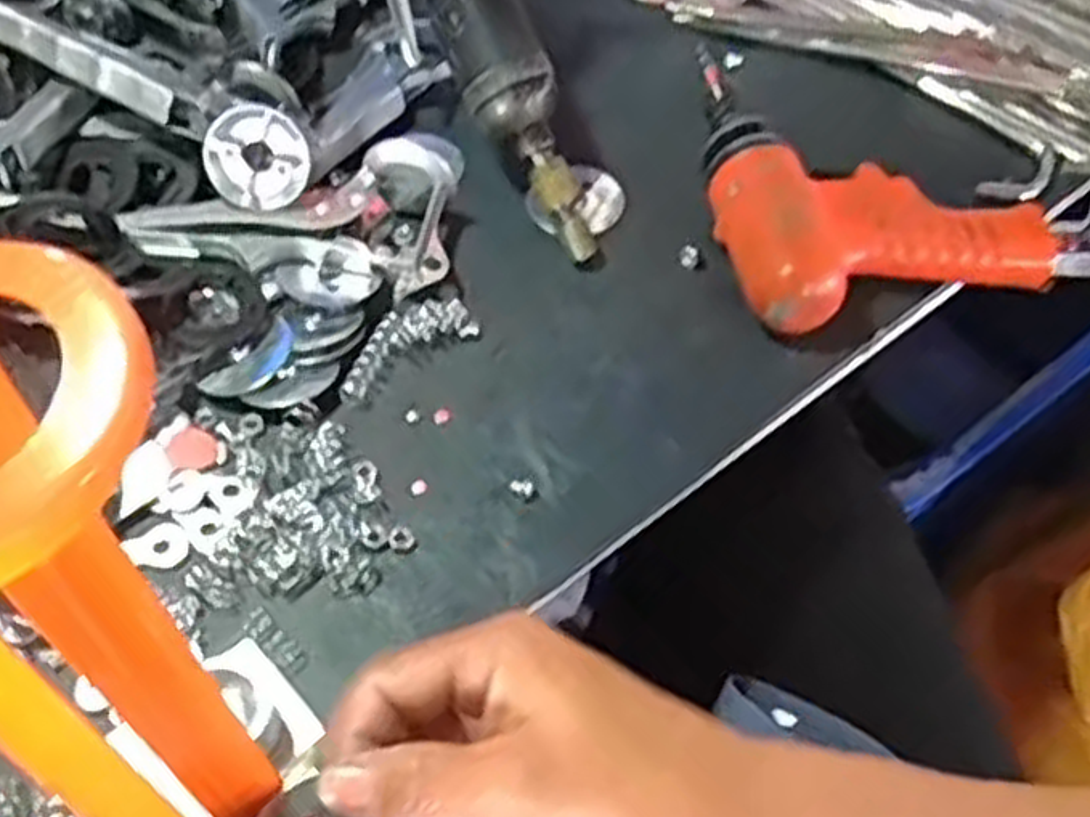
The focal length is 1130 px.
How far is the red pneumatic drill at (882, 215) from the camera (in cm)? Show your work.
Edge pixels: (703, 80), (1064, 249)
Actual size ~ 18.4 cm
Size in pixels = sqrt((1064 - 703)**2 + (249 - 80)**2) = 399 px
Distance from the camera = focal length * actual size / size in pixels = 1130 * 18.4 / 399 = 52.1 cm
